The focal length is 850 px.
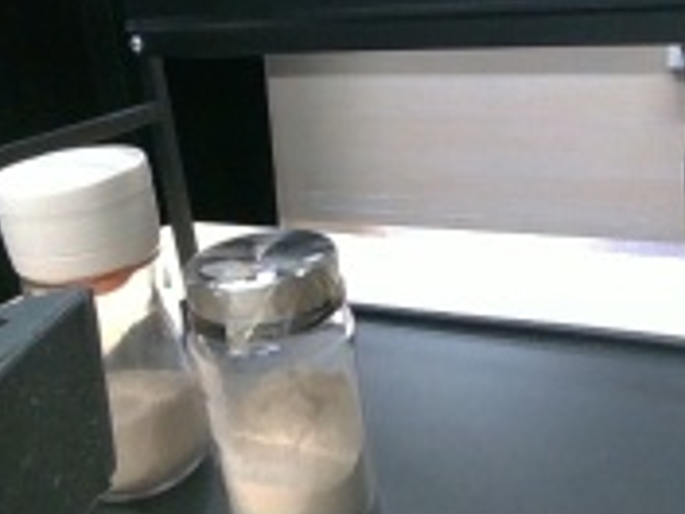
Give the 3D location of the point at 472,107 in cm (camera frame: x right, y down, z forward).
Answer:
(28.2, -31.9, 178.5)

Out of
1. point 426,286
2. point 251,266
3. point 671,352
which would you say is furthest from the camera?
point 426,286

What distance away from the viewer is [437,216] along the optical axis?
1910 millimetres

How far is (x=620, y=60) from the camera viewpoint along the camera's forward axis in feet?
5.252

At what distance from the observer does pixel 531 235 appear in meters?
1.811

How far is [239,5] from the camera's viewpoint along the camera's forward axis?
48.4cm

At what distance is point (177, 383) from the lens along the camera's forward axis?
39.6 cm

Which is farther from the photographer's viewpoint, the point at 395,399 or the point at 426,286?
the point at 426,286

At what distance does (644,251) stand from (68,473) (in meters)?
1.730

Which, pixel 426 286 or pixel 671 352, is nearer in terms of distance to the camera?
pixel 671 352

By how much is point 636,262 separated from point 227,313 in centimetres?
38.5

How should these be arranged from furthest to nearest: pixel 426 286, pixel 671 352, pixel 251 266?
pixel 426 286
pixel 671 352
pixel 251 266

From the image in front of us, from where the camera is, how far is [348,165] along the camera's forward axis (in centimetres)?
198.6

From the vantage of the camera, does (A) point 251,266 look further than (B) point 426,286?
No

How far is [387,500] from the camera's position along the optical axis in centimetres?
36.1

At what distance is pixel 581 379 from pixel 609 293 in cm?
14.0

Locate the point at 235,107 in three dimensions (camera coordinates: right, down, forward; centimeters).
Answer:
(-20.1, -29.1, 167.9)

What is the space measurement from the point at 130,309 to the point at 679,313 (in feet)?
1.080

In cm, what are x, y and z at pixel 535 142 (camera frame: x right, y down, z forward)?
(40.7, -24.0, 174.0)

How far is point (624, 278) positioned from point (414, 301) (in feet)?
0.482

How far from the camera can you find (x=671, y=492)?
334mm

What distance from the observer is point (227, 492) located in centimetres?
35.3

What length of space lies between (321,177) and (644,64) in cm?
79.6
